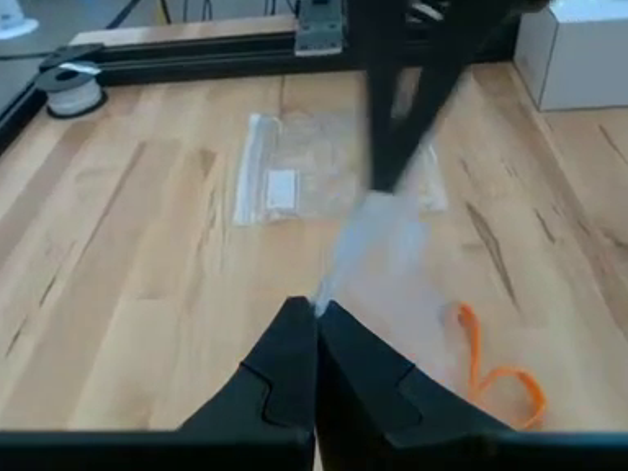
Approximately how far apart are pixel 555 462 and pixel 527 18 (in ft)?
1.781

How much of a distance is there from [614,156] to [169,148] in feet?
1.200

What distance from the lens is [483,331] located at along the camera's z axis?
307mm

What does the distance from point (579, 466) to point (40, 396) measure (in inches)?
12.30

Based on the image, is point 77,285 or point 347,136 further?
point 347,136

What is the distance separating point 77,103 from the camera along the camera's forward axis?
0.536 m

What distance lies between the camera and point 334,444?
0.267ft

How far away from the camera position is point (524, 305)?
32.0 centimetres

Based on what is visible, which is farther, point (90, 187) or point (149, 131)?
point (149, 131)

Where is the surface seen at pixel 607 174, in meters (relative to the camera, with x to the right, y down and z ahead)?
(0.214, -0.045, 0.408)

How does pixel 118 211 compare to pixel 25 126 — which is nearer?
pixel 118 211

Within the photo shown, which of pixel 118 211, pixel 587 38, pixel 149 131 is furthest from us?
pixel 149 131

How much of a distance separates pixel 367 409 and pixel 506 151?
410mm

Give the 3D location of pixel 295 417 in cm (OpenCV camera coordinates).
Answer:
(-0.2, 2.1, 6.0)

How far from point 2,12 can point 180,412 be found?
345.3 centimetres

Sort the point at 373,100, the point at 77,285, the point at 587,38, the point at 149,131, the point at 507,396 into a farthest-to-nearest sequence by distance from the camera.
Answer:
1. the point at 149,131
2. the point at 587,38
3. the point at 77,285
4. the point at 507,396
5. the point at 373,100

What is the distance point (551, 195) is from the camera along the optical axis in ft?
1.292

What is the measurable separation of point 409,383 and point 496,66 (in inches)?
21.30

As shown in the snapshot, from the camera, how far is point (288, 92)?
1.768 feet

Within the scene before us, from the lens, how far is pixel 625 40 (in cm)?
43.7

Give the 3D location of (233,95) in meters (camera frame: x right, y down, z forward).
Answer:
(-0.085, -0.144, 0.542)

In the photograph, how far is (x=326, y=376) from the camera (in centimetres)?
8.4

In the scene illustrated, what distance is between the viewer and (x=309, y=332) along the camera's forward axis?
87 millimetres
